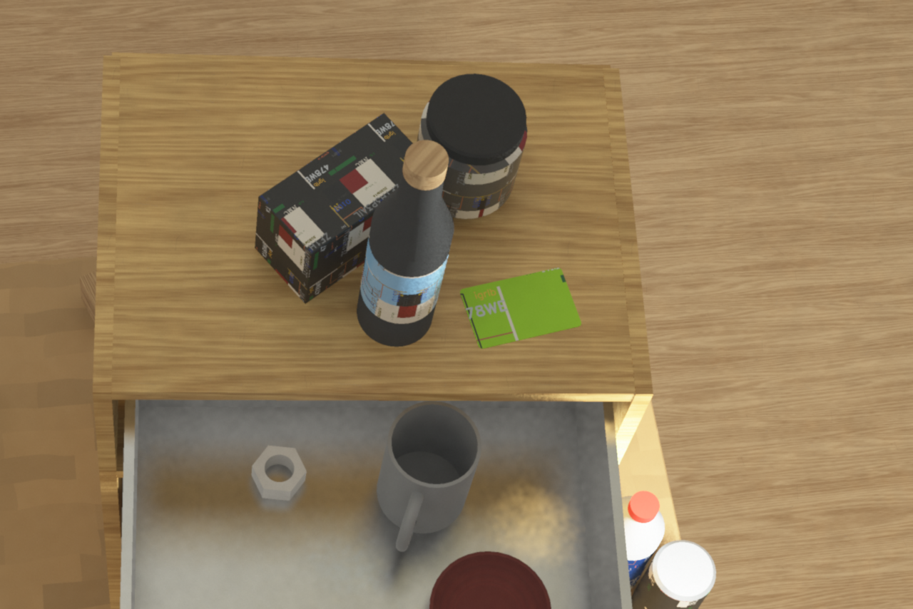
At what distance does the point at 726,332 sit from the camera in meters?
3.360

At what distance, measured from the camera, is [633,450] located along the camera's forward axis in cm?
227.8

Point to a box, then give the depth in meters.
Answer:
(329, 208), 1.548 meters

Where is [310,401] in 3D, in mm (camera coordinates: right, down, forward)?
(-122, 81, 1715)

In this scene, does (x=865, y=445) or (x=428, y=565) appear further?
(x=865, y=445)

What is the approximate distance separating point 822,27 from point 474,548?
219.9 cm

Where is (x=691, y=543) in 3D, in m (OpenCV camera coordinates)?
(0.241, 0.245, 2.104)

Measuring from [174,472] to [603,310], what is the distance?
37.7cm

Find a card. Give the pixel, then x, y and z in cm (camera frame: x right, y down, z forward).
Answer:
(520, 308), at (5.0, 0.3, 162.0)

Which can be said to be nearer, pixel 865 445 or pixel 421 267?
pixel 421 267

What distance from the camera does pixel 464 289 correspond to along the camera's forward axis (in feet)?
5.321

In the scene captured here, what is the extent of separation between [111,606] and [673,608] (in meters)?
0.568

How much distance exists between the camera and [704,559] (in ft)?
6.876

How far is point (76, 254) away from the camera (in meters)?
3.281

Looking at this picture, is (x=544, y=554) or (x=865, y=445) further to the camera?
(x=865, y=445)

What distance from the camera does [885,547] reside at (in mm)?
3218

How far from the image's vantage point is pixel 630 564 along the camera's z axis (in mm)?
2111

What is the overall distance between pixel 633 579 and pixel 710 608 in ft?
3.311

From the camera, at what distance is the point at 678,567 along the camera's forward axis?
2.088 m
